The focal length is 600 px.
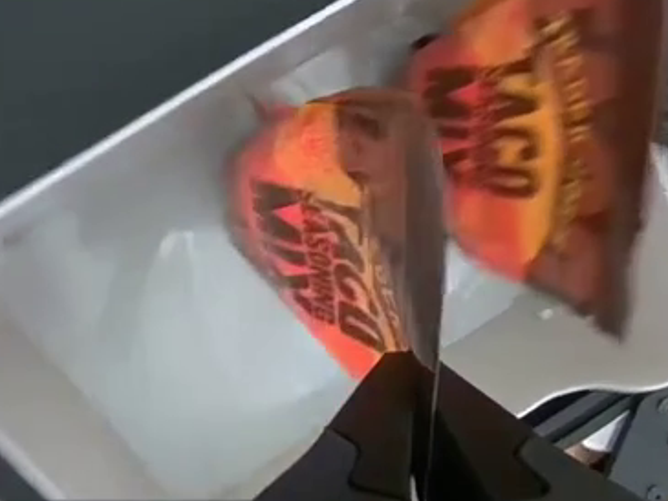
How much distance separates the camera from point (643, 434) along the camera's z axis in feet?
0.83

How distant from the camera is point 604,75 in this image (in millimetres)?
115

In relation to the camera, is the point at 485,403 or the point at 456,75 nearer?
the point at 485,403

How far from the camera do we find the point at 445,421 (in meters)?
0.08

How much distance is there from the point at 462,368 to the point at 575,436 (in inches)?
2.56

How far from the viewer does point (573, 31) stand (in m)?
0.12

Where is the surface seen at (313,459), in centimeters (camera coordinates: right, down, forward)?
(-0.2, 2.4, 6.6)

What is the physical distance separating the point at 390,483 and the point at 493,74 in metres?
0.11

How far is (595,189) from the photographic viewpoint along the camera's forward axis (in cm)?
12.1

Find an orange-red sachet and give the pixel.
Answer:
[359,269]

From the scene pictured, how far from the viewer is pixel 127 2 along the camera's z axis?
19.5cm

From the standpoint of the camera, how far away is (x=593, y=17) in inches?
4.54

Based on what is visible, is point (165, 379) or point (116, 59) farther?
point (165, 379)

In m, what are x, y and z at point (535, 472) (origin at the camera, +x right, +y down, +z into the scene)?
(0.022, 0.024, 0.063)

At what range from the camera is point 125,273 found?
21.1cm

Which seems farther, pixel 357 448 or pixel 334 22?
pixel 334 22

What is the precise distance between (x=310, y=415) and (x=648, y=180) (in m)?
0.17

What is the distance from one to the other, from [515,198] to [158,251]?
0.413ft
